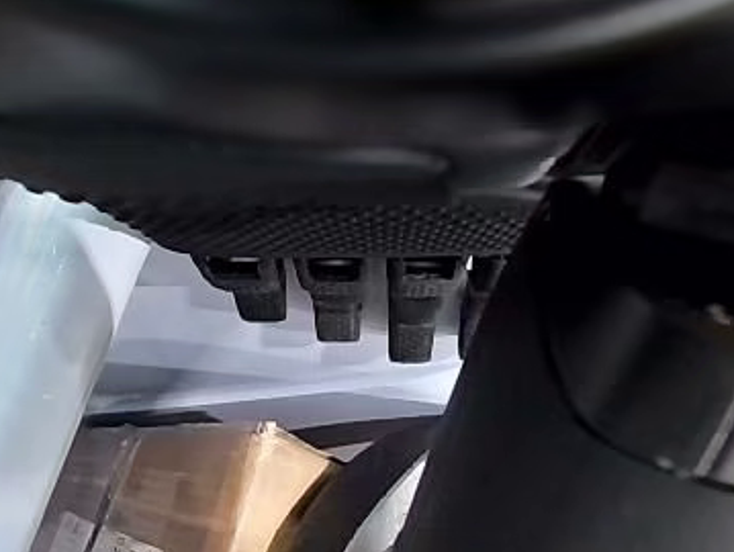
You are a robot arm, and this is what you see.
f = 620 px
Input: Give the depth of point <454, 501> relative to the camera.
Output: 3 inches.
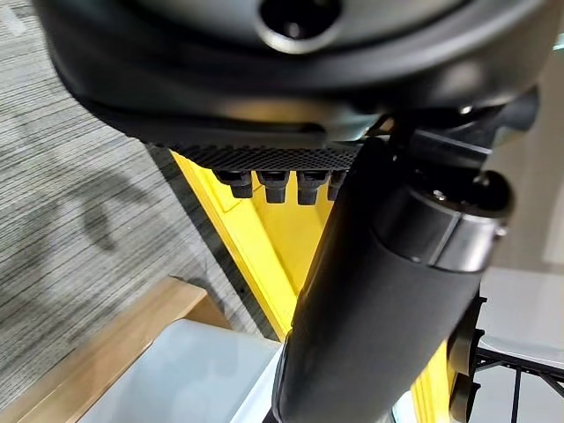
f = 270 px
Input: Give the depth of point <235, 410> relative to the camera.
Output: 13 inches.
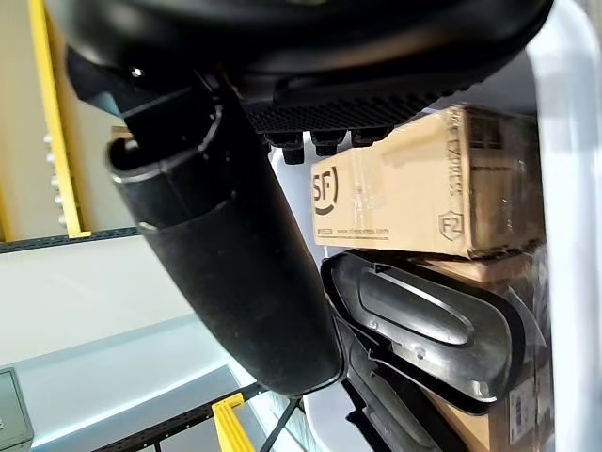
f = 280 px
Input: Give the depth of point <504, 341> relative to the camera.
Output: 11 inches.
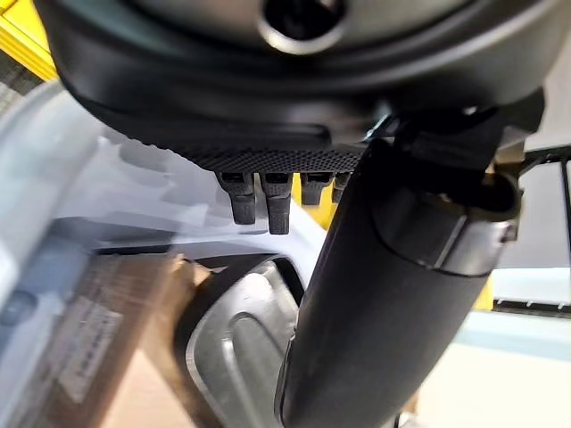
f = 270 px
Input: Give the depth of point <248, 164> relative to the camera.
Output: 4 inches.
